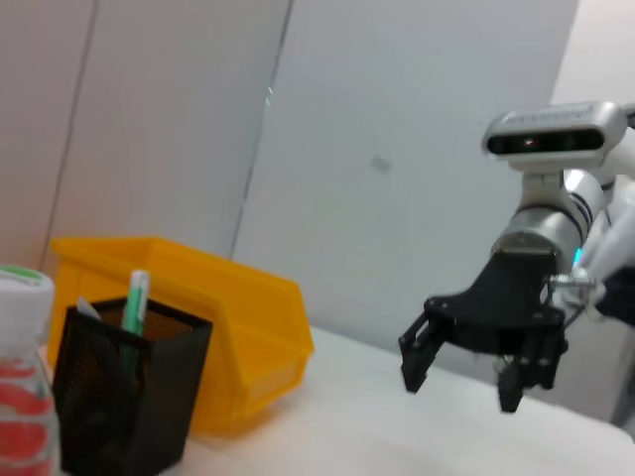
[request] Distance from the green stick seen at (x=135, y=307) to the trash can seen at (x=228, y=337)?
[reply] 0.072 m
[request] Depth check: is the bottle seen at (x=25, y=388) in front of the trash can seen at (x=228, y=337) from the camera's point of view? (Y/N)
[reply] Y
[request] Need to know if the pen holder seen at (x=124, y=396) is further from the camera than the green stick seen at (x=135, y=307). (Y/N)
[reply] N
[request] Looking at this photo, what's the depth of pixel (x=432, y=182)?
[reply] 0.865 m
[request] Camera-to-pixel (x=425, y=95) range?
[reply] 0.858 m
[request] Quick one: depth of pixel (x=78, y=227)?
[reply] 0.599 m
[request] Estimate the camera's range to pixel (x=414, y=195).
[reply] 0.872 m
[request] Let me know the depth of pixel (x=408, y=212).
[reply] 0.876 m
